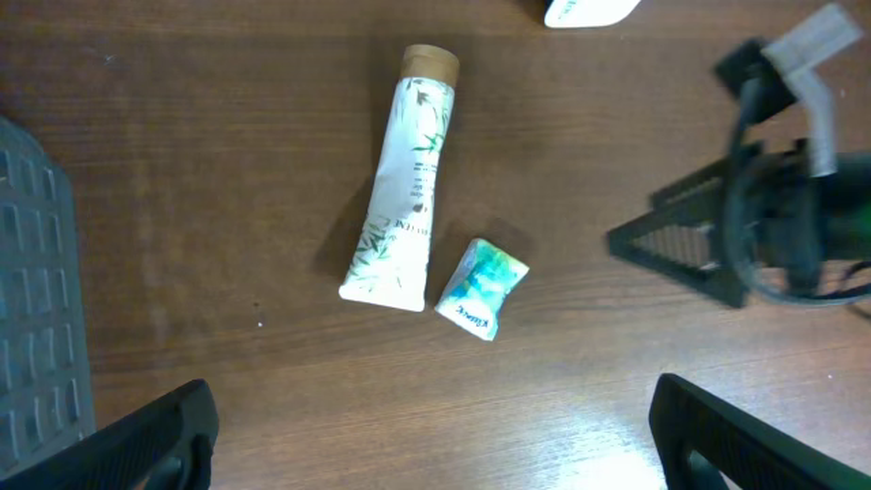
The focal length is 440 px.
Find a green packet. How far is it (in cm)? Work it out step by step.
Position in the image: (487, 274)
Edges: (461, 327), (503, 252)
Size in the image = sqrt((503 - 461)^2 + (327 - 252)^2) = 86 px
Actual size: about 7.1 cm
Depth = focal length * actual size / size in the image = 440 * 7.1 / 86 = 36.3 cm
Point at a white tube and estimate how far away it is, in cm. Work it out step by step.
Position in the image: (385, 281)
Edges: (380, 304), (424, 44)
Size in the image = sqrt((424 - 380)^2 + (304 - 44)^2) = 264 px
Actual size: about 21.0 cm
Depth = focal length * actual size / size in the image = 440 * 21.0 / 264 = 35.0 cm
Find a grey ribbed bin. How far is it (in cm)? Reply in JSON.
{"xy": [46, 403], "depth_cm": 25.5}
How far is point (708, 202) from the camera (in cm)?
21.7
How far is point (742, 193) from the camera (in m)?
0.21
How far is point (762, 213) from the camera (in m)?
0.22
